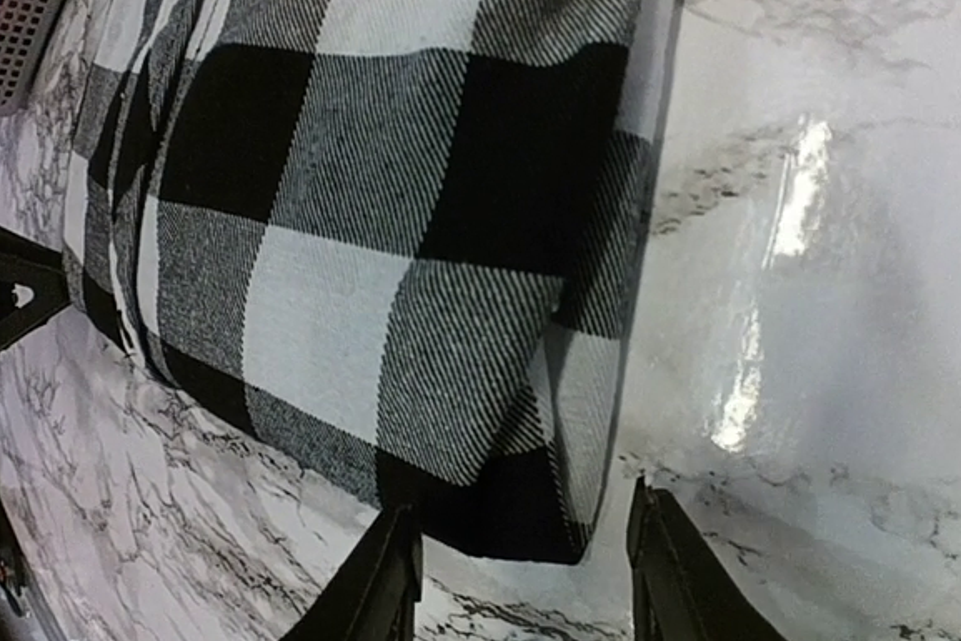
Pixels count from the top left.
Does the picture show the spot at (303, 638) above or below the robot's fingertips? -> Below.
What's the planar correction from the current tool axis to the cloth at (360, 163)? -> Left by 1.1 inches, then up by 2.1 inches.
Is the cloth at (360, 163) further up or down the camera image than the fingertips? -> Up.
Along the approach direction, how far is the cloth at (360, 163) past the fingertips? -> 1.6 inches.
